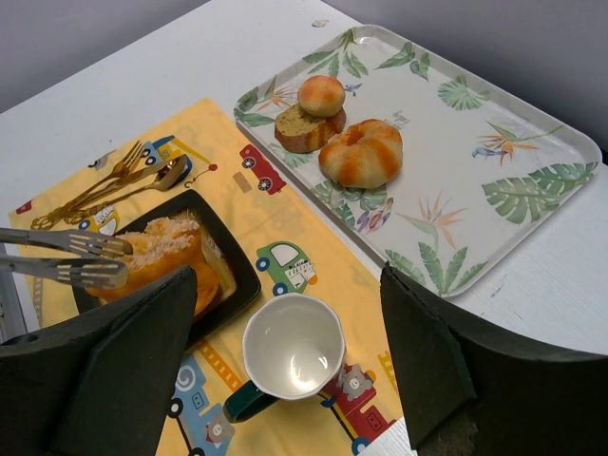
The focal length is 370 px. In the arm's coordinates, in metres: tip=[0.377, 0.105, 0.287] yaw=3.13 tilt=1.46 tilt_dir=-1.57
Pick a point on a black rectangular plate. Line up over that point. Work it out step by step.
Black rectangular plate: pixel (245, 279)
Where the gripper would land: (332, 390)
Offset right in the image ≈ -0.094 m
Offset up in the image ≈ 0.120 m
Image right, in the arm's axes = (cos(yaw), sin(yaw)) = (cos(3.13), sin(3.13)) = (-1.000, 0.012)
Image up, in the arm's axes = (-sin(yaw), cos(yaw)) = (-0.012, -1.000)
Move = offset right * image right + offset up * image up = -0.094 * (-1.000, 0.012) + 0.120 * (-0.012, -1.000) = (0.093, -0.121) m
Goal = tip + move = (0.377, 0.105) + (0.093, -0.121) = (0.470, -0.016) m
Distance to move = sqrt(0.093^2 + (-0.121)^2) = 0.153 m
Lined up before moving (within 0.02 m)? 0.153 >= 0.02, so no
